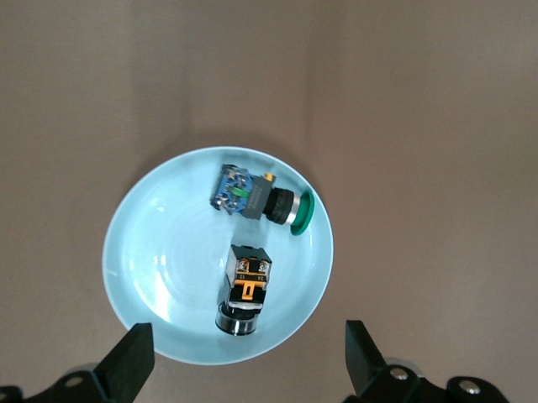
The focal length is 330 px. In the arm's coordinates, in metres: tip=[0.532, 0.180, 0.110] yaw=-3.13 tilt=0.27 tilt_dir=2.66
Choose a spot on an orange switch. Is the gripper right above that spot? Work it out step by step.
Orange switch: at (250, 285)
Going straight down, the gripper lands at: (229, 258)
Gap right in the image ≈ 0.014 m
Gap up in the image ≈ -0.017 m
Image right, in the arm's axes = (cos(yaw), sin(yaw)) = (cos(-3.13), sin(-3.13)) = (-1.000, -0.012)
Image up, in the arm's axes = (-sin(yaw), cos(yaw)) = (0.012, -1.000)
Move = gap right × image right + gap up × image up = 0.014 × (-1.000, -0.012) + (-0.017) × (0.012, -1.000) = (-0.014, 0.017) m
Goal = tip + move = (0.532, 0.180) + (-0.014, 0.017) = (0.518, 0.197) m
Distance to move = √((-0.014)² + 0.017²) = 0.022 m
Lined up (within 0.02 m)? 0.022 ≥ 0.02, so no
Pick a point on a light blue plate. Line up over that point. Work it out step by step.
Light blue plate: at (160, 269)
Going straight down, the gripper lands at: (229, 258)
Gap right in the image ≈ -0.054 m
Gap up in the image ≈ -0.011 m
Image right, in the arm's axes = (cos(yaw), sin(yaw)) = (cos(-3.13), sin(-3.13)) = (-1.000, -0.012)
Image up, in the arm's axes = (-sin(yaw), cos(yaw)) = (0.012, -1.000)
Move = gap right × image right + gap up × image up = -0.054 × (-1.000, -0.012) + (-0.011) × (0.012, -1.000) = (0.054, 0.012) m
Goal = tip + move = (0.532, 0.180) + (0.054, 0.012) = (0.586, 0.192) m
Distance to move = √(0.054² + 0.012²) = 0.055 m
Lined up before moving (within 0.02 m)? 0.055 ≥ 0.02, so no
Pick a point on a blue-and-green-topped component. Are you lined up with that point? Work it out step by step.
Blue-and-green-topped component: at (244, 196)
Going straight down, the gripper lands at: (229, 258)
Gap right in the image ≈ 0.014 m
Gap up in the image ≈ 0.051 m
Image right, in the arm's axes = (cos(yaw), sin(yaw)) = (cos(-3.13), sin(-3.13)) = (-1.000, -0.012)
Image up, in the arm's axes = (-sin(yaw), cos(yaw)) = (0.012, -1.000)
Move = gap right × image right + gap up × image up = 0.014 × (-1.000, -0.012) + 0.051 × (0.012, -1.000) = (-0.013, -0.051) m
Goal = tip + move = (0.532, 0.180) + (-0.013, -0.051) = (0.519, 0.129) m
Distance to move = √((-0.013)² + (-0.051)²) = 0.053 m
Lined up (within 0.02 m)? 0.053 ≥ 0.02, so no
